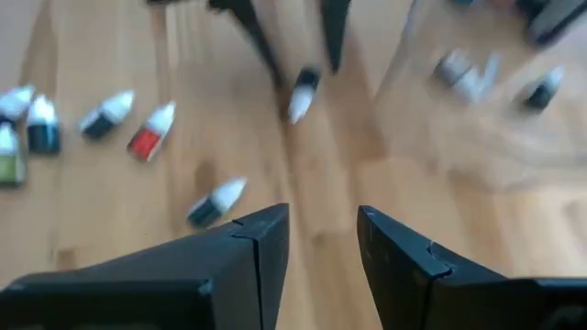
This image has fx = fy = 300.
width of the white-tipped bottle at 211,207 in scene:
2 centimetres
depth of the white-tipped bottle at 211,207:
21 centimetres
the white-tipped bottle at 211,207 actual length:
5 centimetres
